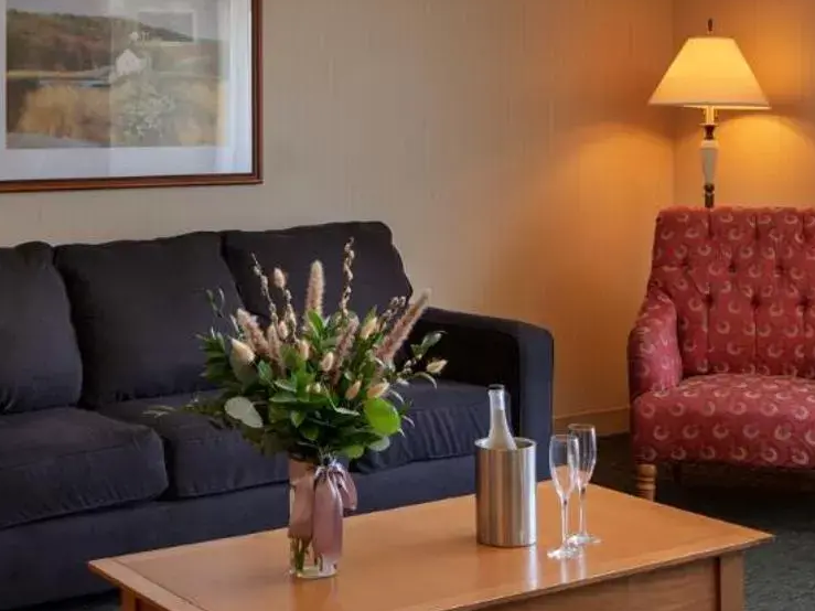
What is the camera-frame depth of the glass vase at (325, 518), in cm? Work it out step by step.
Opposite edges: (329, 461), (324, 577)
True span across the view ~ 21.8 cm
Span in the image = sqrt((329 - 324)**2 + (577 - 461)**2) = 116 px
Focal length ~ 1610 px
Depth = focal length * true span / span in the image = 1610 * 21.8 / 116 = 302.6 cm
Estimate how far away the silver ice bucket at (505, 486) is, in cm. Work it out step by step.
Opposite edges: (516, 437), (515, 548)
True span across the view ~ 21.8 cm
Span in the image = sqrt((516 - 515)**2 + (548 - 437)**2) = 111 px
Depth = focal length * true span / span in the image = 1610 * 21.8 / 111 = 316.2 cm
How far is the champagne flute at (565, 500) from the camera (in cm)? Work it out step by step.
Opposite edges: (562, 433), (565, 557)
True span across the view ~ 24.1 cm
Span in the image = sqrt((565 - 562)**2 + (557 - 433)**2) = 124 px
Depth = focal length * true span / span in the image = 1610 * 24.1 / 124 = 312.9 cm
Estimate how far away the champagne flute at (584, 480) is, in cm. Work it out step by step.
Opposite edges: (582, 423), (590, 544)
True span across the view ~ 23.4 cm
Span in the image = sqrt((590 - 582)**2 + (544 - 423)**2) = 121 px
Depth = focal length * true span / span in the image = 1610 * 23.4 / 121 = 311.4 cm
